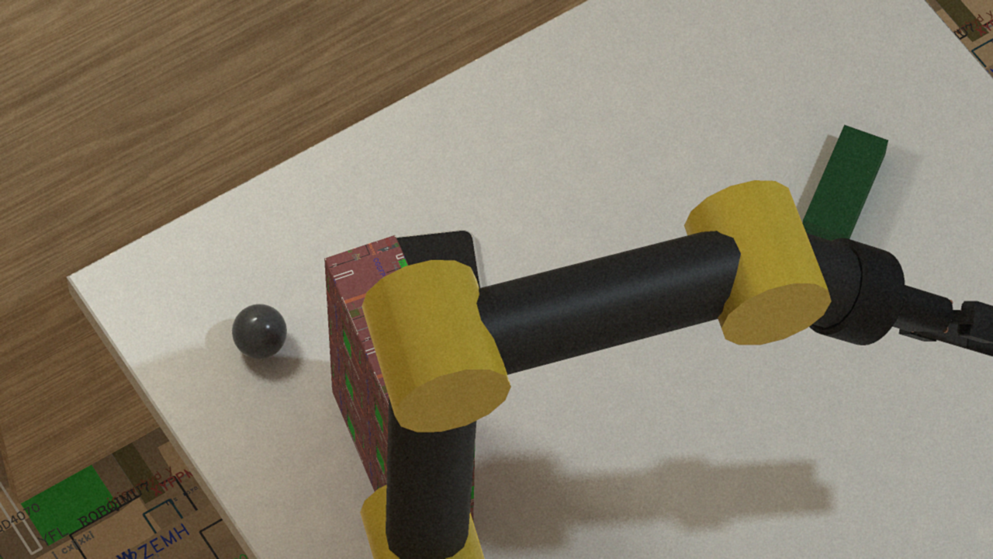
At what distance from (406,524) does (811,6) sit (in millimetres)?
760

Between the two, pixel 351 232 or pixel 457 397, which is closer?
pixel 457 397

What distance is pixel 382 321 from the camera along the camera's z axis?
2.149 m

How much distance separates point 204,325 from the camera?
269.9 cm

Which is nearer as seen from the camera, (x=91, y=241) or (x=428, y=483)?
(x=428, y=483)

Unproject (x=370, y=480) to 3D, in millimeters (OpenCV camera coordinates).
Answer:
(-101, 161, 2624)

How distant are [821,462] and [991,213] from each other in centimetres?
28.5

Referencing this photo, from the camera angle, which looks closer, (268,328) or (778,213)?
(778,213)

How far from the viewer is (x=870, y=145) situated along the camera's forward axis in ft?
9.094

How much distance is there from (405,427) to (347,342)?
0.358m

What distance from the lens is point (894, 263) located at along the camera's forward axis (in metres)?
2.303

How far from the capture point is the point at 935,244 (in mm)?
2750

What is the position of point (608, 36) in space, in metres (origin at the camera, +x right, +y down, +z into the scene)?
(0.098, -0.212, 2.853)

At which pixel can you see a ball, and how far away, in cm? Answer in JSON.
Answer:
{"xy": [259, 331], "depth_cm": 264.9}

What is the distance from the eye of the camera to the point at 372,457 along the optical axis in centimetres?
257.4

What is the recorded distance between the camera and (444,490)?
2.282 m

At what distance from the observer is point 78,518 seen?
139.51 inches

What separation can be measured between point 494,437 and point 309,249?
0.235 m
